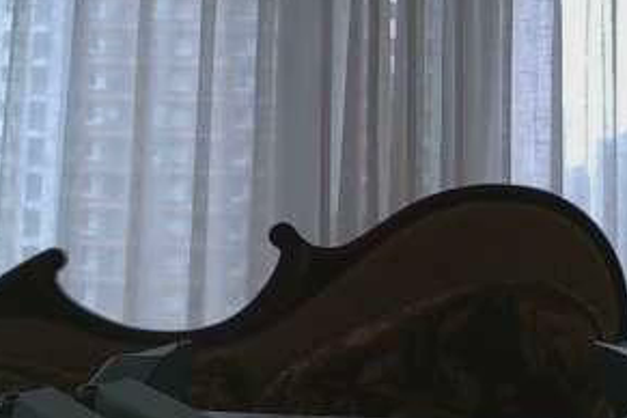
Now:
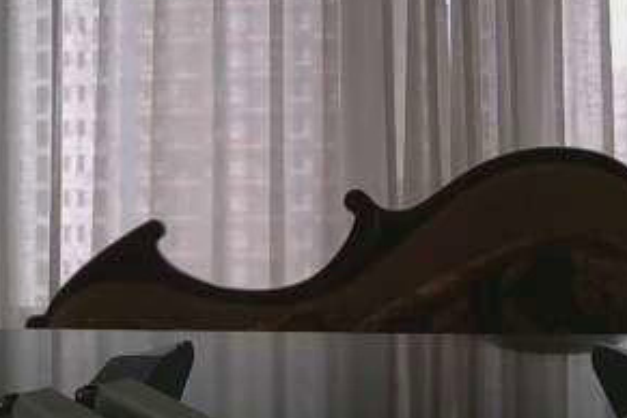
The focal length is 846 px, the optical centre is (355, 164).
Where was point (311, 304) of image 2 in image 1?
[227, 349]
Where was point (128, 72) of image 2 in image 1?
[41, 85]
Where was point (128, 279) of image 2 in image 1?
[21, 313]
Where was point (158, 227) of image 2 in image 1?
[59, 256]
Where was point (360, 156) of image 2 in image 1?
[292, 187]
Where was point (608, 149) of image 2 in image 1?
[556, 189]
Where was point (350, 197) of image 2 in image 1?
[276, 231]
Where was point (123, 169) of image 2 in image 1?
[30, 190]
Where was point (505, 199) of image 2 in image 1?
[446, 239]
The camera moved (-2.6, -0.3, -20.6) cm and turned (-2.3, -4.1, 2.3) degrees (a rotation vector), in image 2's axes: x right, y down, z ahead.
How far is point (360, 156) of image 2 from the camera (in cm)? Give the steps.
Same point in image 1: (292, 187)
Lens distortion: small
Without the rotation = (292, 187) rotated by (2.3, 4.1, -2.3) degrees = (353, 154)
Parallax in x = 353 − 360 = -7 px, too small to triangulate
Depth ≈ 280.0 cm
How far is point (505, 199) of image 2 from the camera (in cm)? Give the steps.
Same point in image 1: (446, 239)
Lens distortion: small
Without the rotation = (446, 239) rotated by (2.3, 4.1, -2.3) degrees = (510, 201)
Parallax in x = 510 − 505 = 5 px, too small to triangulate
Depth ≈ 211.4 cm
